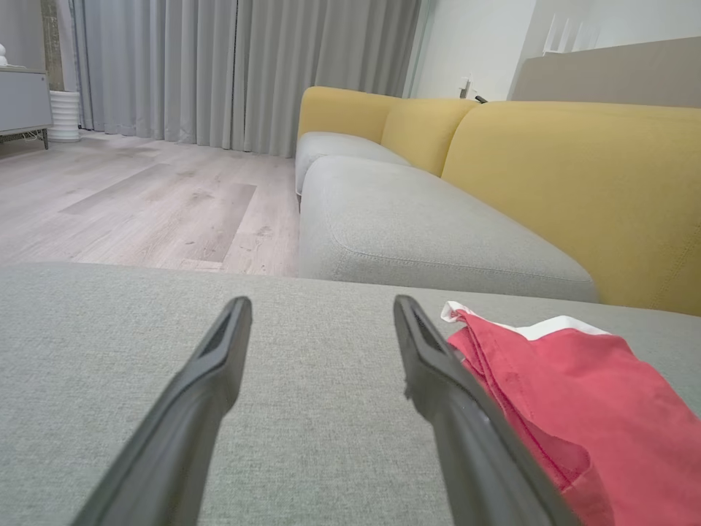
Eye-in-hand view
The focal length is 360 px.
### depth check: the point at (71, 58) vs the point at (509, 124), which is farther
The point at (71, 58)

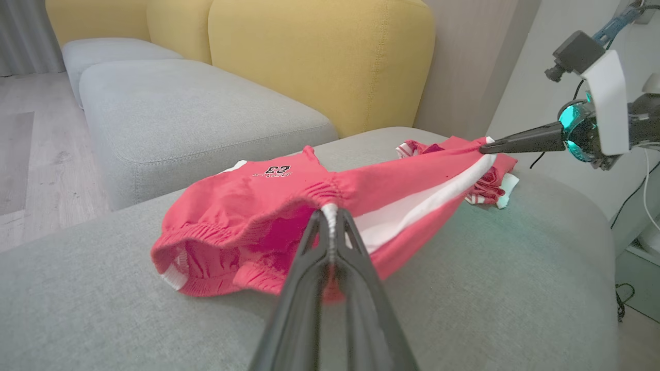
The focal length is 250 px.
### depth check: the point at (383, 88) vs the point at (257, 150), which is farther
The point at (383, 88)

